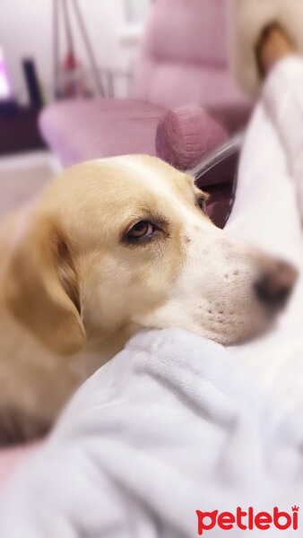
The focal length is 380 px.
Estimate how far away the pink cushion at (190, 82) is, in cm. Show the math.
Edge pixels: (133, 82), (248, 99)
Real span ~ 14.2 cm
Span in the image = sqrt((248 - 133)**2 + (99 - 82)**2) = 116 px
Depth = focal length * real span / span in the image = 380 * 14.2 / 116 = 46.5 cm
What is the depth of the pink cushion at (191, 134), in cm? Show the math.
Edge pixels: (159, 156), (209, 114)
Real span ~ 6.9 cm
Span in the image = sqrt((209 - 159)**2 + (156 - 114)**2) = 65 px
Depth = focal length * real span / span in the image = 380 * 6.9 / 65 = 40.3 cm
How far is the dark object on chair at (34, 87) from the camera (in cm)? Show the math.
Edge pixels: (27, 57), (38, 110)
Real span ~ 6.5 cm
Span in the image = sqrt((38 - 27)**2 + (110 - 57)**2) = 54 px
Depth = focal length * real span / span in the image = 380 * 6.5 / 54 = 45.7 cm
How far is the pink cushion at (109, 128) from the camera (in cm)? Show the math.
Edge pixels: (39, 126), (164, 111)
Real span ~ 14.9 cm
Span in the image = sqrt((164 - 39)**2 + (126 - 111)**2) = 126 px
Depth = focal length * real span / span in the image = 380 * 14.9 / 126 = 44.9 cm
